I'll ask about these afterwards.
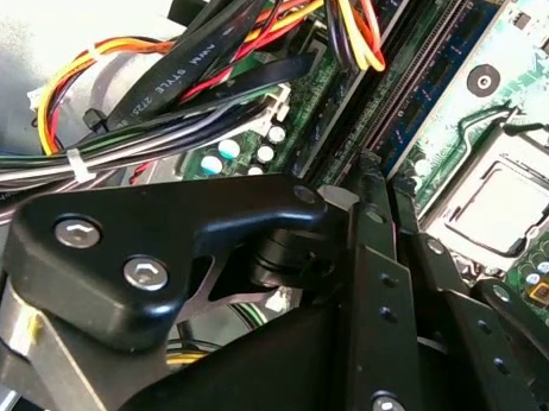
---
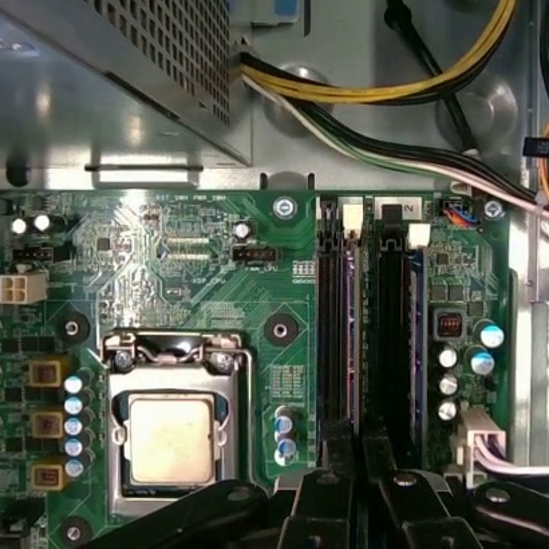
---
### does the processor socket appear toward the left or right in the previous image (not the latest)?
right

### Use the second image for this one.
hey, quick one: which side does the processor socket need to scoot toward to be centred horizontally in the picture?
right

